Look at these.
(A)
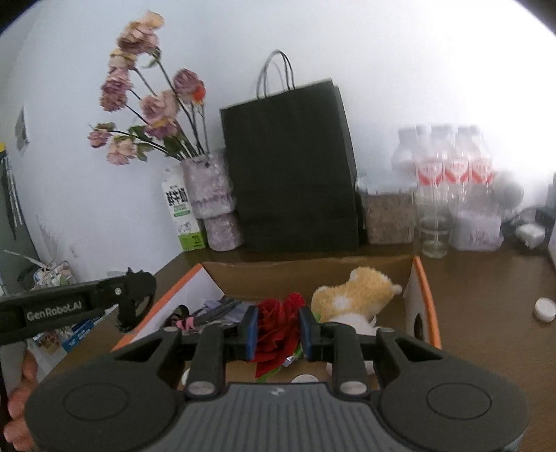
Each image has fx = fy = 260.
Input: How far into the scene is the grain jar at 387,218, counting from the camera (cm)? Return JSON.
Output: {"result_cm": 46.0}
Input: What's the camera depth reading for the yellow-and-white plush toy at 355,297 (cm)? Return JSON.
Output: {"result_cm": 27.5}
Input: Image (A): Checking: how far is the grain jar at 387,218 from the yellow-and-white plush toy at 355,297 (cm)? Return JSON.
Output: {"result_cm": 24.9}
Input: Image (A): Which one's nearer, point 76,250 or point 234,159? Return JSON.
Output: {"result": "point 234,159"}
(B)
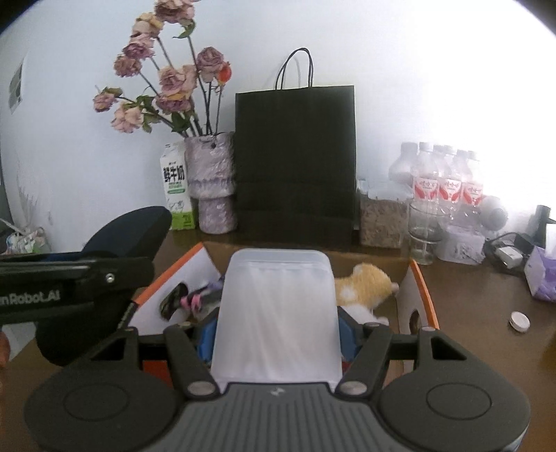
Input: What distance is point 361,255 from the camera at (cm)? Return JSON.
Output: {"result_cm": 35.3}
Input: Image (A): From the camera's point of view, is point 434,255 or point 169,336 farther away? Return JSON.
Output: {"result": "point 434,255"}
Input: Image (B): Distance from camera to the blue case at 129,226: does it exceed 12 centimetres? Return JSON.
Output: {"result": true}
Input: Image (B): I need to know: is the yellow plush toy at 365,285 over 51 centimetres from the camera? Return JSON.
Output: {"result": false}
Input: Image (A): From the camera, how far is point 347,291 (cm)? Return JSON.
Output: {"result_cm": 28.1}
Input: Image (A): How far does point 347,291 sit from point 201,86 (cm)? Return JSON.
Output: {"result_cm": 40.0}
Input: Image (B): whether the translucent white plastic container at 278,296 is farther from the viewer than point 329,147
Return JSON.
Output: {"result": false}
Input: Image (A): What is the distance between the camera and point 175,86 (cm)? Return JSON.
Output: {"result_cm": 39.4}
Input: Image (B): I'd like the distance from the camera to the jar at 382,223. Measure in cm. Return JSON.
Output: {"result_cm": 49.6}
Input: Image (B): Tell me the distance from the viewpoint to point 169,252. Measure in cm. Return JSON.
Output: {"result_cm": 55.6}
